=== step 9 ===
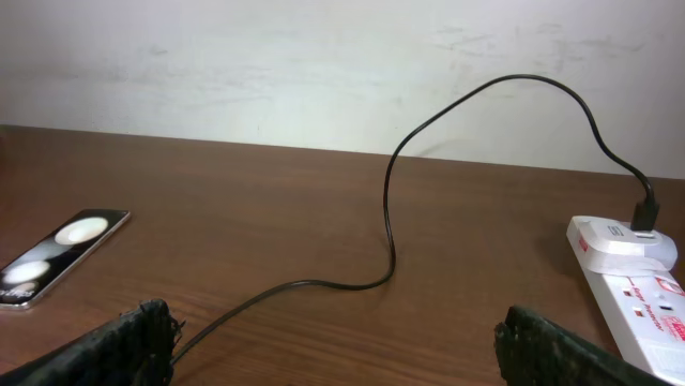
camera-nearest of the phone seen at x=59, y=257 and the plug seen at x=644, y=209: The plug
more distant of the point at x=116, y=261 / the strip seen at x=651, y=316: The point at x=116, y=261
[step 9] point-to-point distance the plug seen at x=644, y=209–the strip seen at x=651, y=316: 9 cm
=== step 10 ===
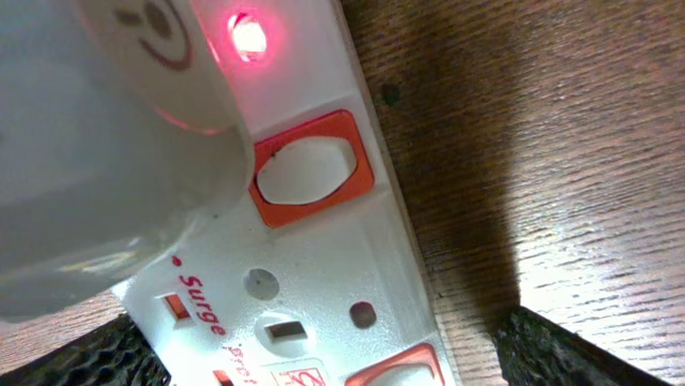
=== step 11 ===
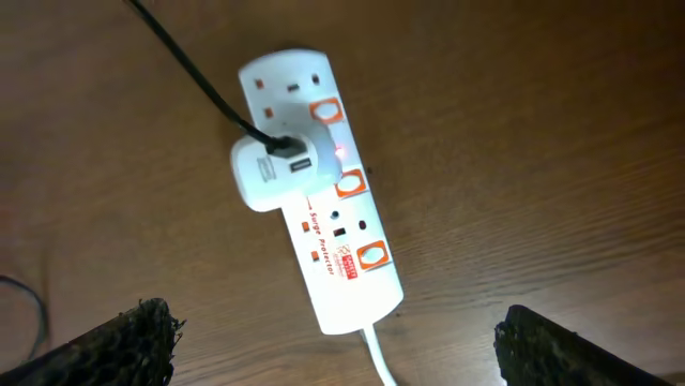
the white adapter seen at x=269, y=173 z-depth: 22 cm
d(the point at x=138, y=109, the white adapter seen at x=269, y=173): 15 cm
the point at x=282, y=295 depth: 28 cm
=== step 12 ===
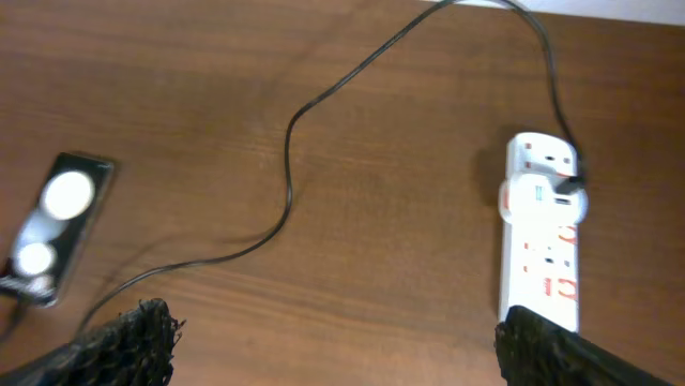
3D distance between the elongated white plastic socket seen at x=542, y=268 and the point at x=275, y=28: 42 cm
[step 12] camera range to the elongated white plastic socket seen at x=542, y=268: 33 cm
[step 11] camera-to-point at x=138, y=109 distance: 29 cm
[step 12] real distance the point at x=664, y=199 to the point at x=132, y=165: 60 cm
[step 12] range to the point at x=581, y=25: 45 cm
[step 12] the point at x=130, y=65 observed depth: 45 cm
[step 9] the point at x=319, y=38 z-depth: 56 cm
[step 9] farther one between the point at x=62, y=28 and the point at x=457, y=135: The point at x=62, y=28
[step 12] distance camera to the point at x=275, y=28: 46 cm
